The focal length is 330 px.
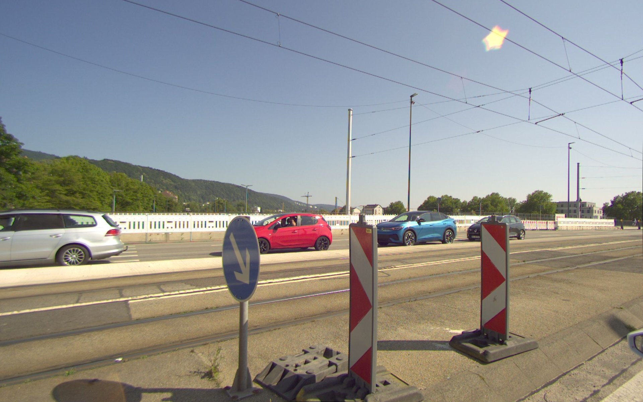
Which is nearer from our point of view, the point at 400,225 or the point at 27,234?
the point at 27,234

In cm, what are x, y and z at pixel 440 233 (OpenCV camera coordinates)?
(562, 141, 1593)

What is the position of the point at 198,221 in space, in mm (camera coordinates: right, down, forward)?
(-7127, 974, 18683)

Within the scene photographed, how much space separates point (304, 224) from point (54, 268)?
24.0 feet

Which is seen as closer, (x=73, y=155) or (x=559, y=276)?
(x=559, y=276)

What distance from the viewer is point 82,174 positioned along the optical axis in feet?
162

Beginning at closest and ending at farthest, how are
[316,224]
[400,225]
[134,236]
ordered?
[316,224]
[400,225]
[134,236]

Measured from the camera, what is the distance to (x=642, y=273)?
698 cm

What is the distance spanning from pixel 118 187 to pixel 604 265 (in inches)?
2920

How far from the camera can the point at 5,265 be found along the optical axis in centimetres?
854

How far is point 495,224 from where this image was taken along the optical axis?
3.19 m

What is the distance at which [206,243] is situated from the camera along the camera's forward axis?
15.6m

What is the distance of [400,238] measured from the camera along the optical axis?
1460 cm

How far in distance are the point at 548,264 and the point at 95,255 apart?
11.7 metres

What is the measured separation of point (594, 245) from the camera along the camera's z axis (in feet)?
43.1

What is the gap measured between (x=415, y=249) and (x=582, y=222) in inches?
1754

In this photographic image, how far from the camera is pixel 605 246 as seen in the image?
13.0m

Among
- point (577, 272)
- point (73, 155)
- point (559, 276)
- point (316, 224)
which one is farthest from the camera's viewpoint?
point (73, 155)

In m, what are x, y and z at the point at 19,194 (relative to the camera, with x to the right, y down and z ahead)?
(-31.63, -0.91, 34.28)

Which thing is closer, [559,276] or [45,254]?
[559,276]

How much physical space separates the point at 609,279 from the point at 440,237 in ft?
31.5

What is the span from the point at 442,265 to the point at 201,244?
11.0m

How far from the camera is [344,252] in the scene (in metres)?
10.5
